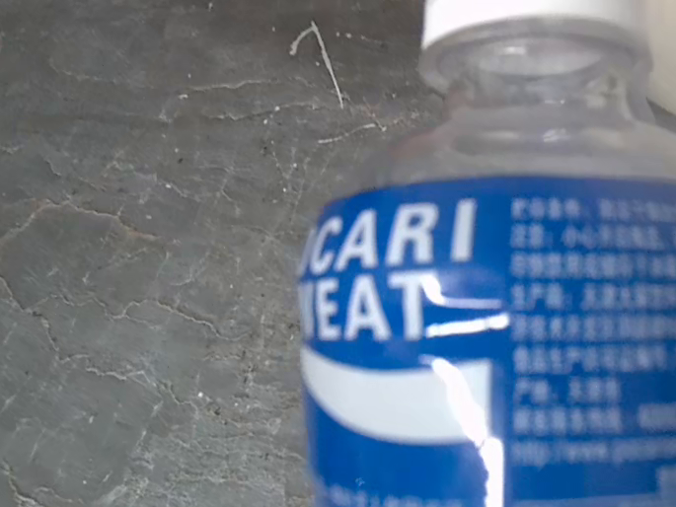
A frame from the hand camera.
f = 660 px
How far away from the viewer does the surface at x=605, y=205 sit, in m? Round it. 0.06 metres
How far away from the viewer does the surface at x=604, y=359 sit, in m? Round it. 0.06 metres
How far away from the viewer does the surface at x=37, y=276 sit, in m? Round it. 0.41 metres
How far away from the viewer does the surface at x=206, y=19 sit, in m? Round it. 0.46 metres
